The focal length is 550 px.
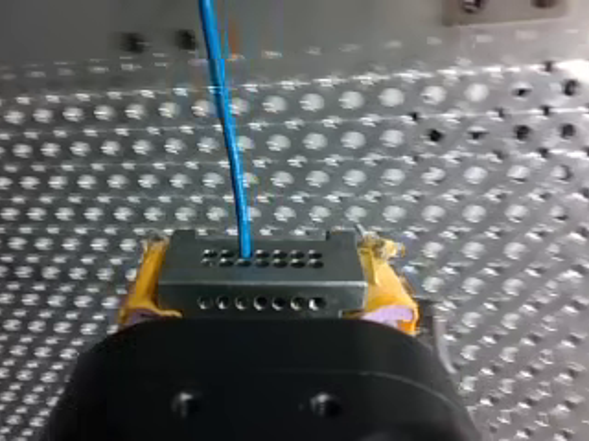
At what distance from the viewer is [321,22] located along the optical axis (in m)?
0.280

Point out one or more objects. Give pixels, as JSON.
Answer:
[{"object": "connector", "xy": [260, 276]}]

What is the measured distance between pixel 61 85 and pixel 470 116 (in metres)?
0.224

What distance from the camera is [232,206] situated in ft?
1.047

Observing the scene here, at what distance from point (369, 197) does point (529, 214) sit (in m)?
0.080

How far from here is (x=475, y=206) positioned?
295 mm

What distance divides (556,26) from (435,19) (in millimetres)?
54

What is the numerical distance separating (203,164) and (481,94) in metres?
0.150

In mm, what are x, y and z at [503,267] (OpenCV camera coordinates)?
(111, 25, 301)

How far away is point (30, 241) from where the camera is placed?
1.153ft

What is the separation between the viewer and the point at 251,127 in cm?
30.3

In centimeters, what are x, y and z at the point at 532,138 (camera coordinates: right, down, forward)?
(11.6, -4.0, 27.9)

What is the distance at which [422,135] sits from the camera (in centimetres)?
28.8

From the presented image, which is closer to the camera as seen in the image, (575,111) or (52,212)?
(575,111)

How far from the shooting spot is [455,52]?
10.76 inches

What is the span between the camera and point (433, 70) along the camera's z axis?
278 mm
